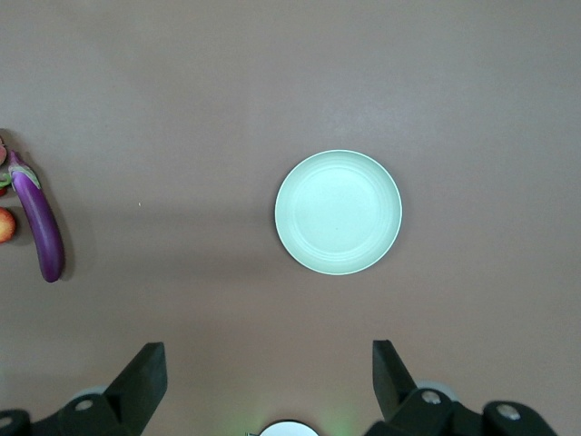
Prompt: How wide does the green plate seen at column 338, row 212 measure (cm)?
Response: 22.6 cm

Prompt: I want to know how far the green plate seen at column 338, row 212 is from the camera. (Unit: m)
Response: The green plate seen at column 338, row 212 sits about 0.635 m away.

